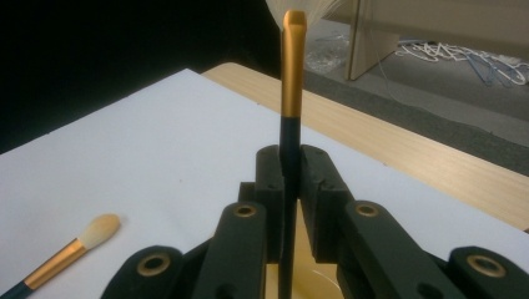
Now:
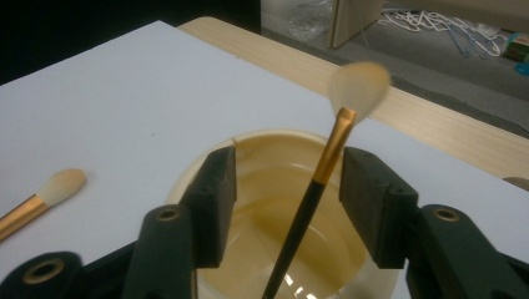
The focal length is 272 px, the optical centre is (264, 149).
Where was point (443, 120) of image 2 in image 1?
[461, 165]
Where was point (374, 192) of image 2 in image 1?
on the gripper
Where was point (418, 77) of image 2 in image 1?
[439, 107]
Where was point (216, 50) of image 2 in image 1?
[238, 97]
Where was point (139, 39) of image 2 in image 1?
[169, 86]
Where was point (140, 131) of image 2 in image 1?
[169, 177]
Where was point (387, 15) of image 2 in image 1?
[404, 47]
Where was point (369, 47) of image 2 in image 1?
[387, 78]
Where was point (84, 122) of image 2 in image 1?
[119, 167]
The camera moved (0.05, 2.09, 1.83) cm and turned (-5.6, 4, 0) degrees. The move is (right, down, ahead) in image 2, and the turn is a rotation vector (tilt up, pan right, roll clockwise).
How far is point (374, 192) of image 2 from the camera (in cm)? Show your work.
Match in image 1: it moves with the camera, so can't triangulate
Depth ≈ 7.6 cm
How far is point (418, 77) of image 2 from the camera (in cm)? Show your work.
Match in image 1: (439, 107)
Lens distortion: small
Without the rotation = (439, 107) rotated by (5.6, -4, 0) degrees = (416, 82)
Shift in y = 82 - 77 = 5 px, too small to triangulate
Depth ≈ 146.4 cm
